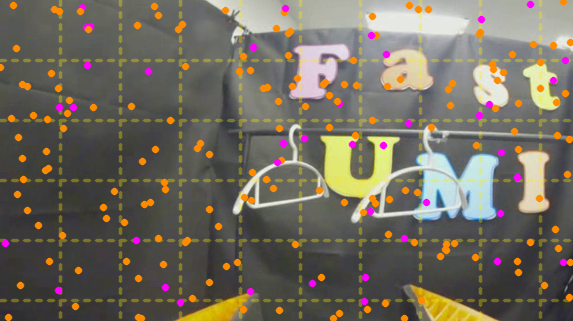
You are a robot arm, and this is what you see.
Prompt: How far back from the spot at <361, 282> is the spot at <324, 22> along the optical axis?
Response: about 1825 mm

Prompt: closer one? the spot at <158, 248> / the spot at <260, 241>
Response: the spot at <158, 248>

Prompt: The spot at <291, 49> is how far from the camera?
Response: about 1301 mm

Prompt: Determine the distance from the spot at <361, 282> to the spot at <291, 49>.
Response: about 1275 mm

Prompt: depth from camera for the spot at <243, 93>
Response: about 1312 mm

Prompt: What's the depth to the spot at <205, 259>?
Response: about 1190 mm

